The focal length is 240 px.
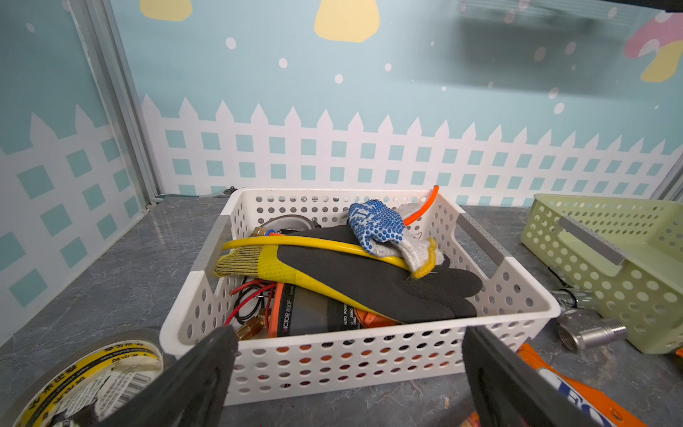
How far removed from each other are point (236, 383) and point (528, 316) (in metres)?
0.23

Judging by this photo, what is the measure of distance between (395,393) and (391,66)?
44.3 centimetres

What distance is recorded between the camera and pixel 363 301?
194mm

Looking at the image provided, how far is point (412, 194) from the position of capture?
355 mm

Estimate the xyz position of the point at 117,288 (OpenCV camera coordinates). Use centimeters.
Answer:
(-25.7, 8.6, 26.9)

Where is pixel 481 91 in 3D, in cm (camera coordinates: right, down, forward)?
(26.2, -20.8, 46.0)

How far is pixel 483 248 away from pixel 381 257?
0.443 feet

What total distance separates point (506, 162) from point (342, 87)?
1.299 feet

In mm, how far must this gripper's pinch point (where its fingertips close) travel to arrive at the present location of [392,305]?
107

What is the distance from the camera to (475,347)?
0.09m

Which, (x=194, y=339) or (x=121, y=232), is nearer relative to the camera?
(x=194, y=339)

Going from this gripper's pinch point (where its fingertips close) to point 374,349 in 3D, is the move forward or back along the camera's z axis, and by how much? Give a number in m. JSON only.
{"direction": "forward", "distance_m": 0.080}

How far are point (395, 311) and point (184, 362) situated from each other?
152 mm

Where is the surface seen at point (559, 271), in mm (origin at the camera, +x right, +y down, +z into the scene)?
(303, 86, 336)

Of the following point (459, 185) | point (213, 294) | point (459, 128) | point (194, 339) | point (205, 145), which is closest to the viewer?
point (194, 339)

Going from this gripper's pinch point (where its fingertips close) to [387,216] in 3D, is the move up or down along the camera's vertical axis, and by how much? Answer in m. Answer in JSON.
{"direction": "up", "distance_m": 0.040}

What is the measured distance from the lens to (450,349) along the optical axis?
0.19 meters

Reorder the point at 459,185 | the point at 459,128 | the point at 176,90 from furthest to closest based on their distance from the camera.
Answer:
1. the point at 459,185
2. the point at 459,128
3. the point at 176,90

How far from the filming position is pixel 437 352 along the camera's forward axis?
19.4 centimetres

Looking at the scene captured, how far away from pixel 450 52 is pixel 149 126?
21.69 inches

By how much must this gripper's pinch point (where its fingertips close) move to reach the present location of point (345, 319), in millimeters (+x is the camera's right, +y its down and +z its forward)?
(0, 40, 111)

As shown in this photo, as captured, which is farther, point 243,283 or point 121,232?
point 121,232

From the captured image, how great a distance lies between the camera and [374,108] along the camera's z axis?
453 millimetres

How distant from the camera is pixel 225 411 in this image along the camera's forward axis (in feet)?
0.60

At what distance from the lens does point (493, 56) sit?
0.43 metres

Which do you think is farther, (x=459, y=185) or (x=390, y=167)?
(x=459, y=185)

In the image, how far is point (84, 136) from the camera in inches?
13.63
